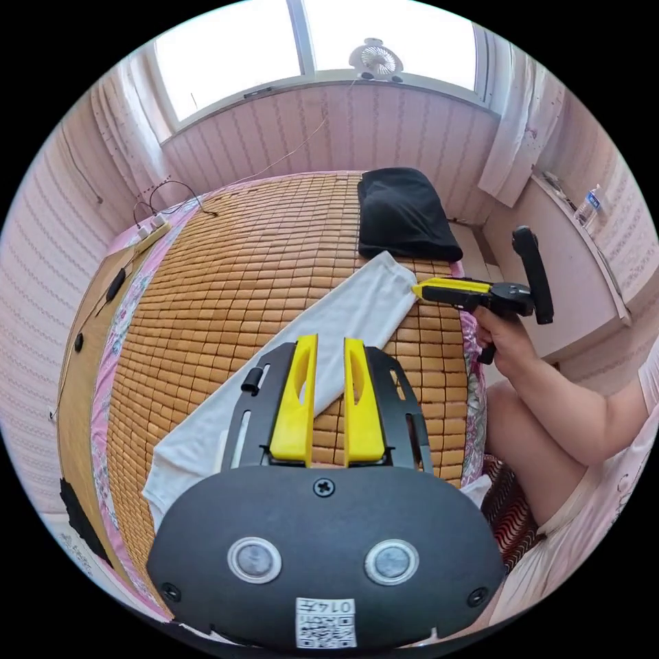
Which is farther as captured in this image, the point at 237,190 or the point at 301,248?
the point at 237,190

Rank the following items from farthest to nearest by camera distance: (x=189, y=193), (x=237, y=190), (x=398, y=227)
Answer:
(x=189, y=193) > (x=237, y=190) > (x=398, y=227)

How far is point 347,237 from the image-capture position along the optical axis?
15.77 inches

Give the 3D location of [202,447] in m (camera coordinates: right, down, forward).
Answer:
(-0.219, 0.187, 0.246)

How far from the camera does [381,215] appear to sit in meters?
0.35

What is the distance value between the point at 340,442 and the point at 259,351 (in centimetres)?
19.4

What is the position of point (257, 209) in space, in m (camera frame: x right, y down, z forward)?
(-0.242, -0.400, 0.505)

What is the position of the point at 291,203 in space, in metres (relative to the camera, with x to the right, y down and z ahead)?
(-0.127, -0.397, 0.493)

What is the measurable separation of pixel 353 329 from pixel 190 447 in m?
0.35

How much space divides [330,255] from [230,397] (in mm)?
330

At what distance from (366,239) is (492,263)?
1.32m

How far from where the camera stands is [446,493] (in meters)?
0.04

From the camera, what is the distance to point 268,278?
0.38 m

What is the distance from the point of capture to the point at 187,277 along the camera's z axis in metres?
0.42

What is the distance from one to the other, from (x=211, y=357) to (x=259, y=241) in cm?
30.0

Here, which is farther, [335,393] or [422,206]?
[422,206]

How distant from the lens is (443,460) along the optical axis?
0.723ft

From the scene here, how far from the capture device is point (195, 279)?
41.1 cm

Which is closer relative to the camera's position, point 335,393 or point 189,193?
point 335,393

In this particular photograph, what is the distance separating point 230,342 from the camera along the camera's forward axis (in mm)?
330

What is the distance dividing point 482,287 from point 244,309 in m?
0.42

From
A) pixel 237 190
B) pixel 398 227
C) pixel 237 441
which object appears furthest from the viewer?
pixel 237 190

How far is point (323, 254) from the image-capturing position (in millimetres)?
386
